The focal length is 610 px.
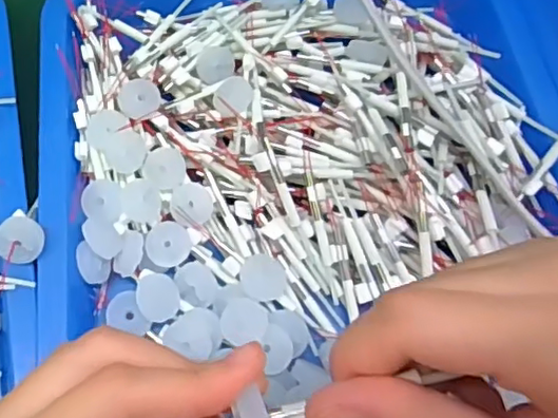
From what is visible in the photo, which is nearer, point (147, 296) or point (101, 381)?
point (101, 381)

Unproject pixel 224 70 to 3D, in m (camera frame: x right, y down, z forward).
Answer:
(-0.030, -0.074, 0.319)

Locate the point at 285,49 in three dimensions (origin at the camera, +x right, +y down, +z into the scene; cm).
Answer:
(0.3, -8.9, 33.4)

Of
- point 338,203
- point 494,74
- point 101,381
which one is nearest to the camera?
point 101,381

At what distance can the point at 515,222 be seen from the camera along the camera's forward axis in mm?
308

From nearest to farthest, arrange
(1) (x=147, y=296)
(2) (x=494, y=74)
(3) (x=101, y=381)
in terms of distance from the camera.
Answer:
(3) (x=101, y=381) < (1) (x=147, y=296) < (2) (x=494, y=74)

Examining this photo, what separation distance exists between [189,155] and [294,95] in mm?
64

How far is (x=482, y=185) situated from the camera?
316 mm

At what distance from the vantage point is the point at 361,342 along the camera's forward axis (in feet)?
0.559

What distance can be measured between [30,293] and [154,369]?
0.121 metres

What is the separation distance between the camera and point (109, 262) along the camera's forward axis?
0.925ft

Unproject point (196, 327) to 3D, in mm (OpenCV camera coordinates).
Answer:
(-39, 52, 284)

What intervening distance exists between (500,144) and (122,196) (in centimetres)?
18.5

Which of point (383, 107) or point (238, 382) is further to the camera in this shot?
point (383, 107)

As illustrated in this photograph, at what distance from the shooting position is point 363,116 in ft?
1.020

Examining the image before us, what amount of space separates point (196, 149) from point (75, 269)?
84mm

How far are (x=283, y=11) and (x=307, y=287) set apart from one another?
5.84 inches

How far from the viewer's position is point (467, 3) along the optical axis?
0.356 metres

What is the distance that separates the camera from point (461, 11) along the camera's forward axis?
0.360 metres

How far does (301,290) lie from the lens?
30.5 cm

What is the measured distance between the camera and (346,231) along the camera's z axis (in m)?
0.307

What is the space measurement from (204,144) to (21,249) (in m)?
0.105

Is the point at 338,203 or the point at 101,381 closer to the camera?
the point at 101,381
